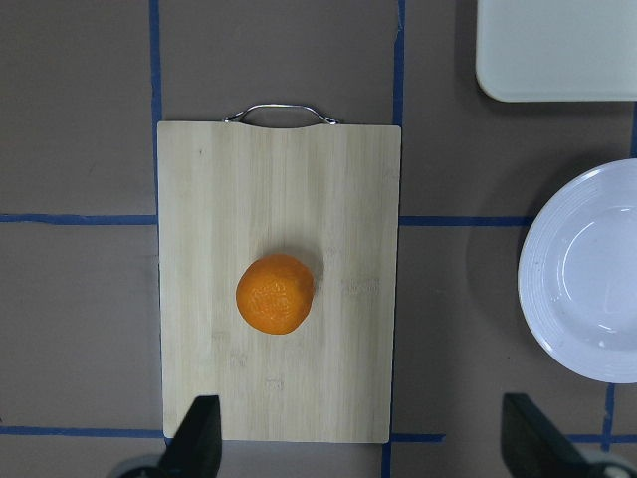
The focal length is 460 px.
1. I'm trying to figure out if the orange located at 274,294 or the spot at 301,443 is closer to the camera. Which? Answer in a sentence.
Depth-wise, of the orange located at 274,294 and the spot at 301,443, the nearer is the orange located at 274,294.
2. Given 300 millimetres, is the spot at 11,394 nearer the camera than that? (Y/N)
N
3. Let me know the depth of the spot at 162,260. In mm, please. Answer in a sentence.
The spot at 162,260 sits 470 millimetres from the camera.
